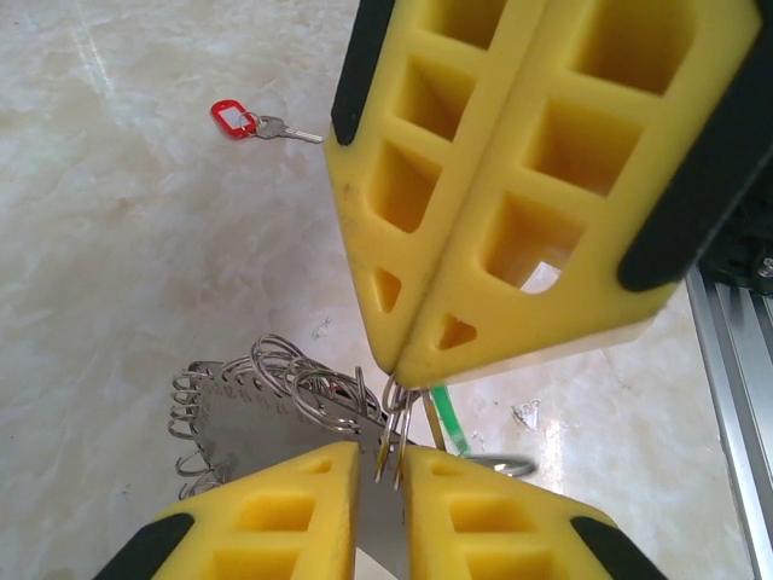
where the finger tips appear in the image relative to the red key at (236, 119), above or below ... below
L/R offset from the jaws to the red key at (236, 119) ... left 109 millimetres
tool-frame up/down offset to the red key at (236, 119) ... up 35 millimetres
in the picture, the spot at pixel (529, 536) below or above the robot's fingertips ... below
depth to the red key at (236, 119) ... 351 millimetres
